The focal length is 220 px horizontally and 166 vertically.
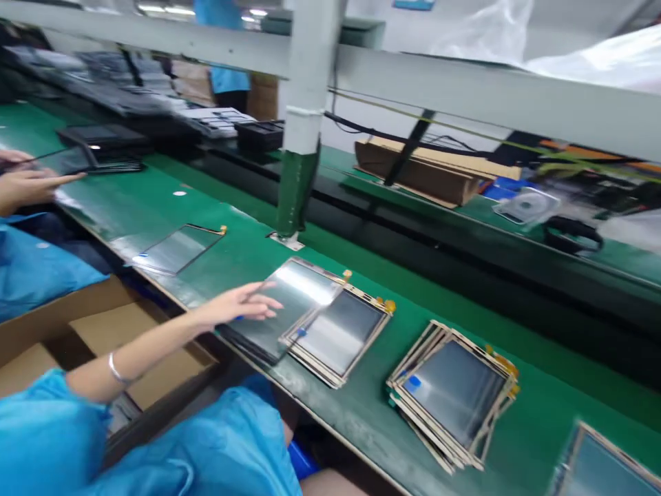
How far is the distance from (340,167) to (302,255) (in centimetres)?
84.6

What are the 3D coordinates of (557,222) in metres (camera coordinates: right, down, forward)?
(0.991, -0.148, 1.116)

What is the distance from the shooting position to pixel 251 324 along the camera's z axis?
0.398 m

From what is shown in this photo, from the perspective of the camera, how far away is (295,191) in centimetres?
42.3

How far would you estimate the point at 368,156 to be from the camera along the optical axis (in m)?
1.091

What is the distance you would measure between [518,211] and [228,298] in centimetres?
122.0

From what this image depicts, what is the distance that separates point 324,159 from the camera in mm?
1191

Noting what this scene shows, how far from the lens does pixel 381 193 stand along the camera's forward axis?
106.8cm

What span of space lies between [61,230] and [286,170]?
2.632ft

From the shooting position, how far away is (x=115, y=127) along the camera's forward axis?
82.1 centimetres

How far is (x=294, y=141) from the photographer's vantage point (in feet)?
1.145

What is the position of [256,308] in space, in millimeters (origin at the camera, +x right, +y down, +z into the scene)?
(-117, 126, 331)

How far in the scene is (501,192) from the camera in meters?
2.683

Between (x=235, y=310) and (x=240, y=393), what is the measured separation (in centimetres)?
34.4

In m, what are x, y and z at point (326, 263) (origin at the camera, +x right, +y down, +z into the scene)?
(-0.013, 0.052, 0.549)

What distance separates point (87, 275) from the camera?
1.797 feet
